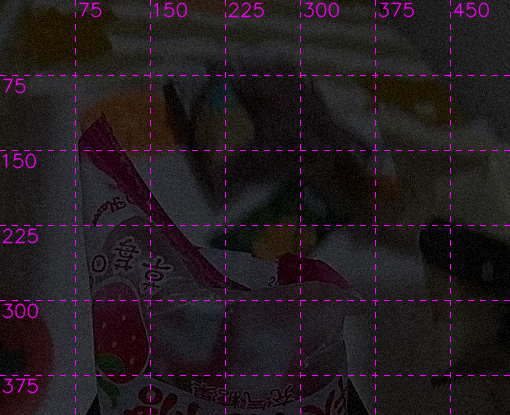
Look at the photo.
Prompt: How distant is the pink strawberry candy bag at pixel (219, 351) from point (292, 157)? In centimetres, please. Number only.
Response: 20.8

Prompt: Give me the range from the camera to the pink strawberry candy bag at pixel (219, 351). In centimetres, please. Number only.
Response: 8.7

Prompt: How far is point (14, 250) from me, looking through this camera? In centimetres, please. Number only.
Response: 22.7

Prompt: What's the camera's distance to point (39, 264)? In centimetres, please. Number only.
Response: 22.6

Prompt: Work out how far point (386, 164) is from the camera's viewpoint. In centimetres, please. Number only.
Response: 25.9

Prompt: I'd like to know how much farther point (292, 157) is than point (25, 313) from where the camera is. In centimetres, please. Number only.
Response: 7.7

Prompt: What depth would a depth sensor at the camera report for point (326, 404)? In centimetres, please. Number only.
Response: 8.8

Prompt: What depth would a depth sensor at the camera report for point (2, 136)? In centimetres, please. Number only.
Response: 19.8

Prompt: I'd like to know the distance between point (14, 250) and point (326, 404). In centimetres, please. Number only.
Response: 21.0

